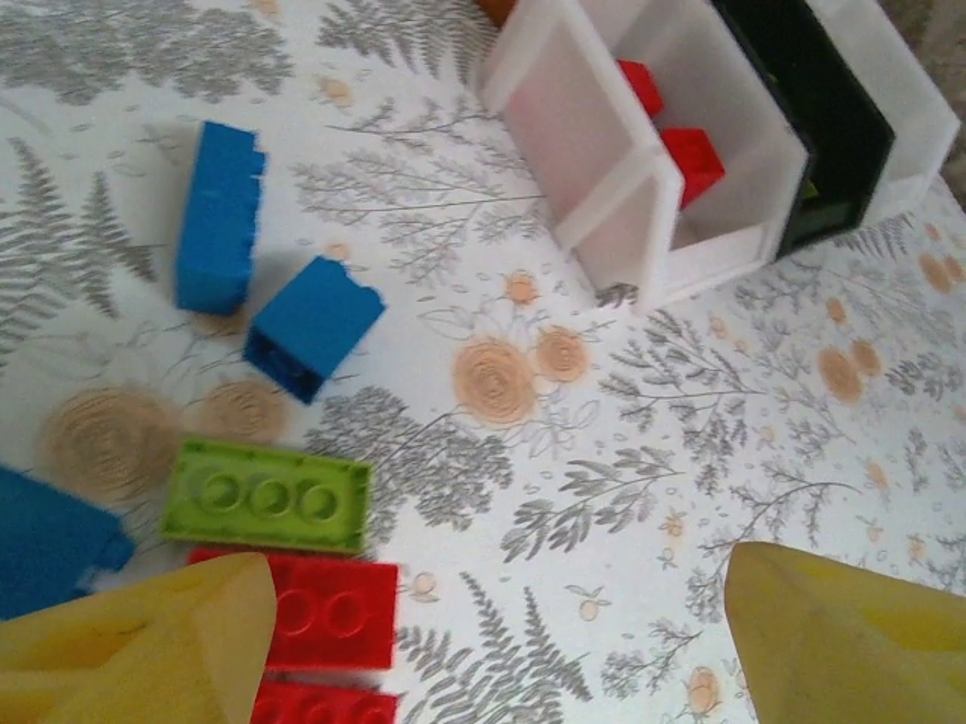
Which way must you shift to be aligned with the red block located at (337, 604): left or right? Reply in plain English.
left
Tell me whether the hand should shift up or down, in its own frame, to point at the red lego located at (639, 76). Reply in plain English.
To aim directly at the red lego located at (639, 76), the end effector must shift, in its own frame, up.
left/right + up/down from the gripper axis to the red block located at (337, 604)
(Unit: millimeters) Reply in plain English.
In the end effector's frame, pointing the fingers straight at the red block located at (337, 604) calls for a shift of 49 mm left and 76 mm down.
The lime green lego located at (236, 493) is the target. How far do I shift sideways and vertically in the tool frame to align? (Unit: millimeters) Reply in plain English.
The sideways and vertical offset from the gripper's axis to the lime green lego located at (236, 493) is 85 mm left and 51 mm down.
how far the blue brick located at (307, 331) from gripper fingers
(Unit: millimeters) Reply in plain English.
The gap is 133 mm.
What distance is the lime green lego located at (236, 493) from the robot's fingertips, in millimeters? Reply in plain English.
The lime green lego located at (236, 493) is 130 mm away.
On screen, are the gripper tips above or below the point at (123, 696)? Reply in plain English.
In the image, the gripper tips are above the point at (123, 696).
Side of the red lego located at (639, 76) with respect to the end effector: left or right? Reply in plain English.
right
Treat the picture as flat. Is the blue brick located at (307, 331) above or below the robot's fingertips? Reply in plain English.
In the picture, the blue brick located at (307, 331) is above the robot's fingertips.
